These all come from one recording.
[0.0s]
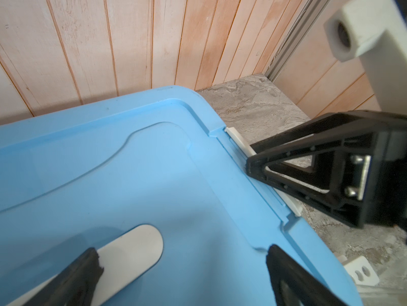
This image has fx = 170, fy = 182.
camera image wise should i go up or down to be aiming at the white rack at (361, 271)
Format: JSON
{"estimate": "down"}
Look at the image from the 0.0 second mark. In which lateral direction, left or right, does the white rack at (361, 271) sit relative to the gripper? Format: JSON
{"estimate": "right"}
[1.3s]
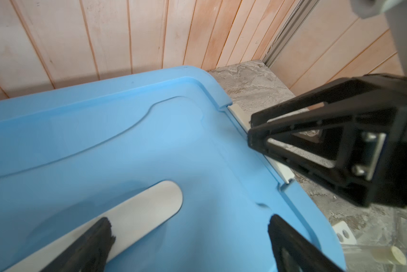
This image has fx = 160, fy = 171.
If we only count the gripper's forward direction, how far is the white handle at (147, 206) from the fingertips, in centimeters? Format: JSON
{"estimate_cm": 1.7}
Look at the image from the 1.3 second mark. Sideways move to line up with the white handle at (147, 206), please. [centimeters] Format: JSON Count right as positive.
{"right_cm": -2.7}
